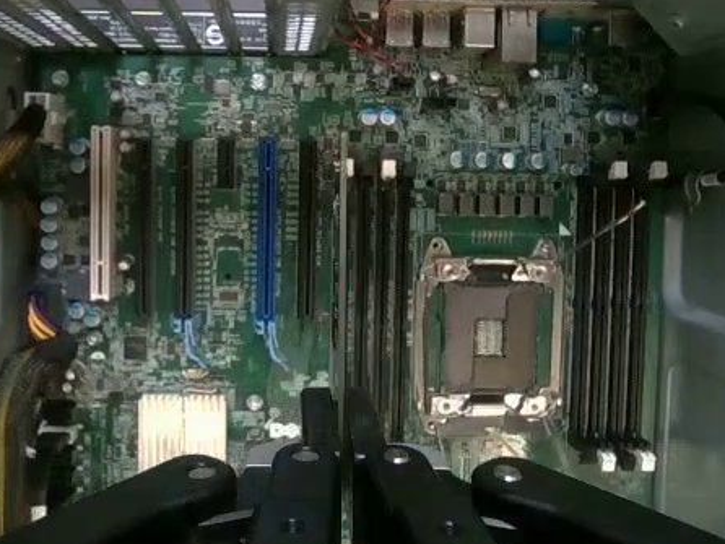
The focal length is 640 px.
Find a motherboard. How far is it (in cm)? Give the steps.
Position in the image: (384, 224)
Edge pixels: (39, 249), (658, 258)
Span in pixels = sqrt((658 - 39)^2 + (258 - 249)^2) = 619 px
True span ≈ 31.8 cm
Depth = focal length * true span / span in pixels = 640 * 31.8 / 619 = 32.9 cm
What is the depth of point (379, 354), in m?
0.328
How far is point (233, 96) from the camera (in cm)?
32.7
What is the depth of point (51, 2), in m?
0.235
